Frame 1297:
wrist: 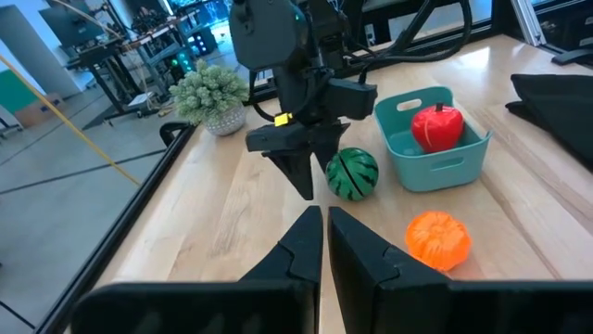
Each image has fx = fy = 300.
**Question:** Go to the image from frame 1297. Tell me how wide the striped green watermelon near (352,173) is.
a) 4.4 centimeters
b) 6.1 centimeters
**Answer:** b)

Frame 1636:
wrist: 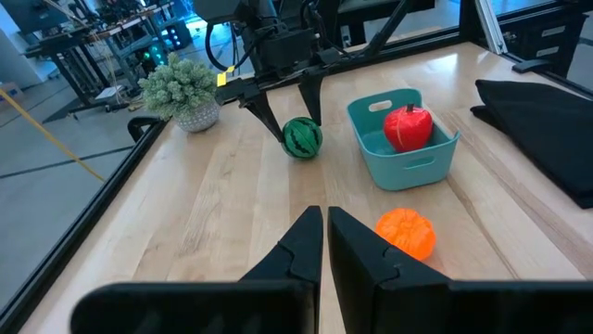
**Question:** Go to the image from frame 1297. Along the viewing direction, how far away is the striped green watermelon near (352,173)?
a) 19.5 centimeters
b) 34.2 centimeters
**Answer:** b)

